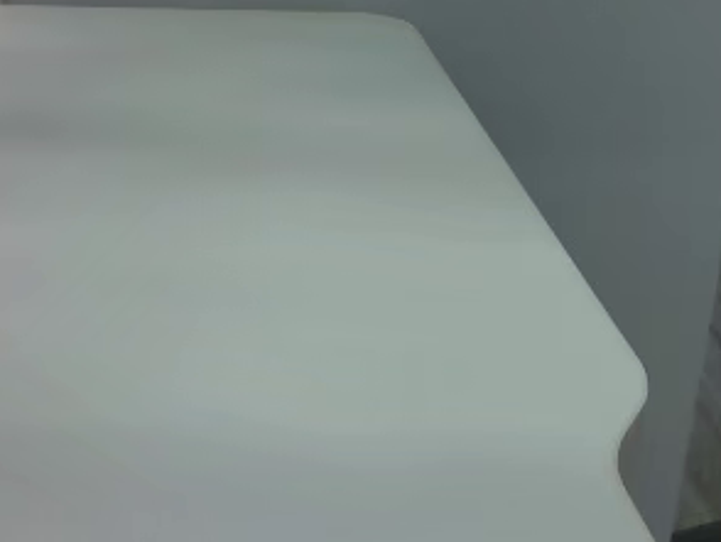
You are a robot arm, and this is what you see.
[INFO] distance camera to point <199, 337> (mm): 417
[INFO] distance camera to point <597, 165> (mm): 823
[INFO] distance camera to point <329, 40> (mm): 700
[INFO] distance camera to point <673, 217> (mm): 842
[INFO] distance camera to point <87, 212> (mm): 495
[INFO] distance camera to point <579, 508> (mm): 347
